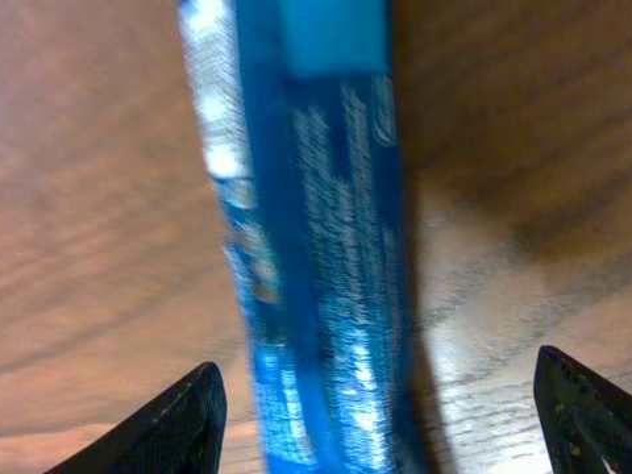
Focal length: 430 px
> Which way should you move, and how far in each direction, so you point directly at the blue packet at (287, 58) in cm? Leave out the unit. Use signs: + is right and up.
-1.6, +6.8
> What depth does the camera see the blue packet at (287, 58) at in cm? Leave out the unit.
8.7
